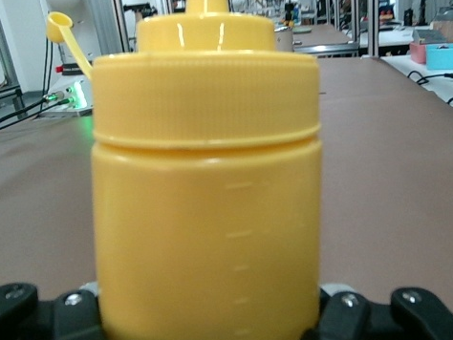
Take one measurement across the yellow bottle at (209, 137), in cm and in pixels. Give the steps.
Real span ≈ 5.3 cm
Edges: (92, 159), (319, 117)
Span in pixels = √((319 − 92)² + (159 − 117)²) = 231 px
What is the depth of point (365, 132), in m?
0.72
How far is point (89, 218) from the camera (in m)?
0.49
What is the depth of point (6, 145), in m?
0.87
